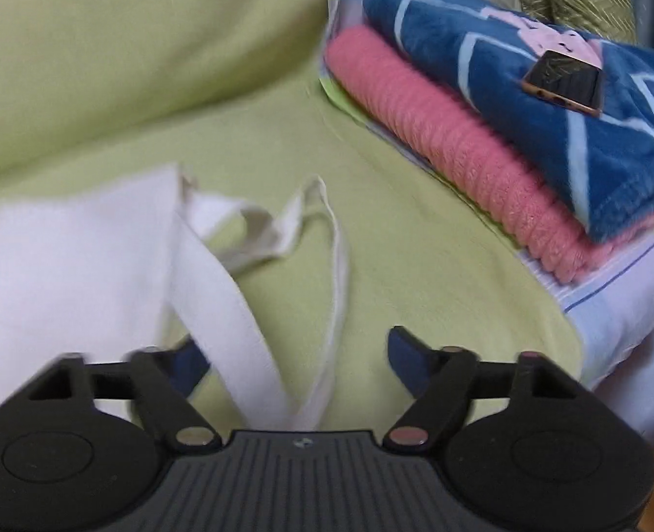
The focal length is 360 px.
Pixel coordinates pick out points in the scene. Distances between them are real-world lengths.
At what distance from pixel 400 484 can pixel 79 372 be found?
0.244ft

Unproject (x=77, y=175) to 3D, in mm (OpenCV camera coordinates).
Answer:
(-355, -126, 425)

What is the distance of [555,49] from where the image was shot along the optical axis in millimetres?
358

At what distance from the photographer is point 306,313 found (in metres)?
0.263

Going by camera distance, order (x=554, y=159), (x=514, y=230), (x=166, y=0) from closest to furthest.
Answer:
1. (x=554, y=159)
2. (x=514, y=230)
3. (x=166, y=0)

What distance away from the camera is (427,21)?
399 mm

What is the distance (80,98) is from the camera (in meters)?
0.459

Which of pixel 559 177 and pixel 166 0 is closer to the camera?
pixel 559 177

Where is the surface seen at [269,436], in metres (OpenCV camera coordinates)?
(-0.010, 0.031, 0.060)

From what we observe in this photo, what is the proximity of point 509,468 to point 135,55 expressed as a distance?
0.639 m

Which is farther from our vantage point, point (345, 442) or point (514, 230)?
point (514, 230)

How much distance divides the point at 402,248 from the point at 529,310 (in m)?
0.127

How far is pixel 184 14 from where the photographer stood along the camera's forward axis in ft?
1.460

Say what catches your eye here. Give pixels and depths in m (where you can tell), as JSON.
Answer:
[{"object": "handle strap", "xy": [233, 302]}, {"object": "yellow-green sofa seat", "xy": [408, 243], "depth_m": 0.329}]

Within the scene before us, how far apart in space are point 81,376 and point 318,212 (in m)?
0.297

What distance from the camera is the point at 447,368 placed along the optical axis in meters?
0.087

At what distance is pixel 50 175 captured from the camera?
0.439 metres

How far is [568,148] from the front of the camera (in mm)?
240
